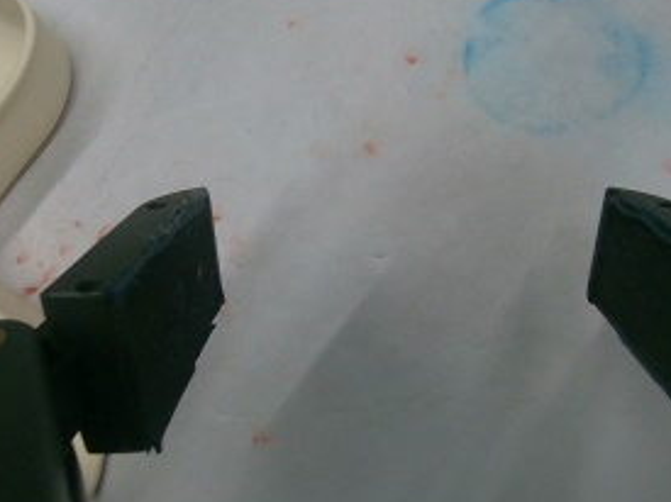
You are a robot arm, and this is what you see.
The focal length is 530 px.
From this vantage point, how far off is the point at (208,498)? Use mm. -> Around 118 mm
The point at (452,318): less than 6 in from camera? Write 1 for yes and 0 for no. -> 1
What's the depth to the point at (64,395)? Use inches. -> Around 2.9 in
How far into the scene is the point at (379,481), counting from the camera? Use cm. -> Around 10.9 cm
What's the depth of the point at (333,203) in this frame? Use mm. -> Around 136 mm
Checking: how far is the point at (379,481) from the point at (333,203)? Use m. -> Around 0.067 m
